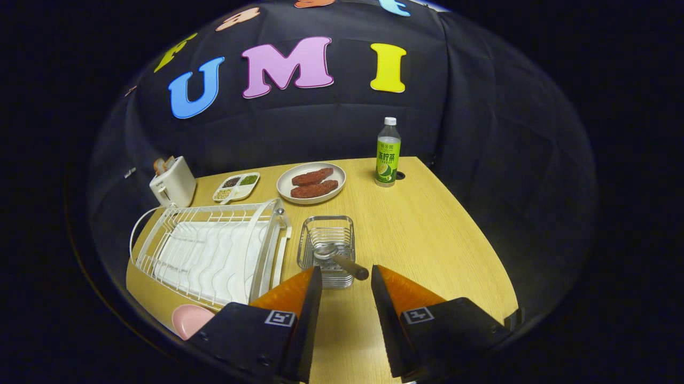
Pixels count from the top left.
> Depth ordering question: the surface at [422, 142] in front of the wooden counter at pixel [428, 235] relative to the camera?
No
